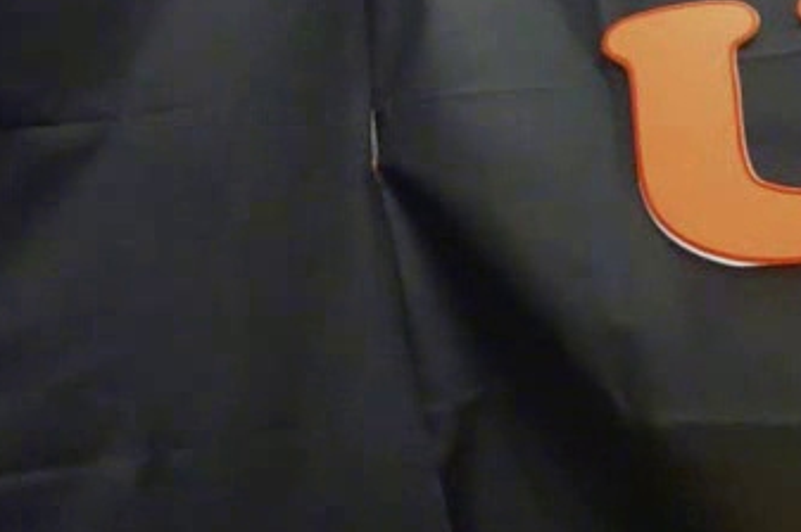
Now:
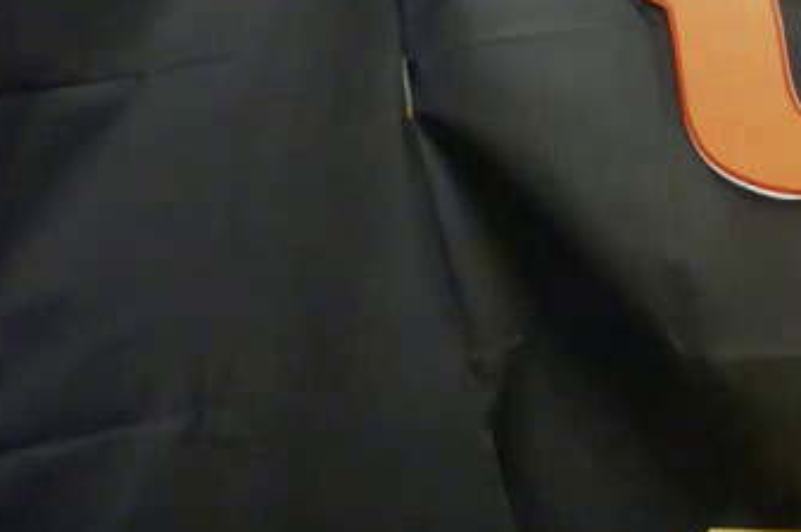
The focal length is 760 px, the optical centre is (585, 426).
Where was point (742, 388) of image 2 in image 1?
[684, 448]
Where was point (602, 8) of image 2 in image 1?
[566, 65]
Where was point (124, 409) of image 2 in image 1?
[85, 446]
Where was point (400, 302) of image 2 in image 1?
[355, 352]
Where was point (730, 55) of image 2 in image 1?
[687, 118]
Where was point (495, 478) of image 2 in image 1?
[441, 526]
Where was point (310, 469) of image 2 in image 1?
[260, 511]
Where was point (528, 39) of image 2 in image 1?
[493, 95]
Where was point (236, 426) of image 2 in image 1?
[191, 467]
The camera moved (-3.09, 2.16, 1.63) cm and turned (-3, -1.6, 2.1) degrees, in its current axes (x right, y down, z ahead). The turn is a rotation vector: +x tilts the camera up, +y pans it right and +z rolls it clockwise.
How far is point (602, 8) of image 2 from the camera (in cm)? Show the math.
Match in image 1: (566, 65)
Lens distortion: too large to triangulate
Depth ~ 60.7 cm
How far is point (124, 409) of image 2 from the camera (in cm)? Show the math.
Match in image 1: (85, 446)
Lens distortion: too large to triangulate
Depth ~ 53.9 cm
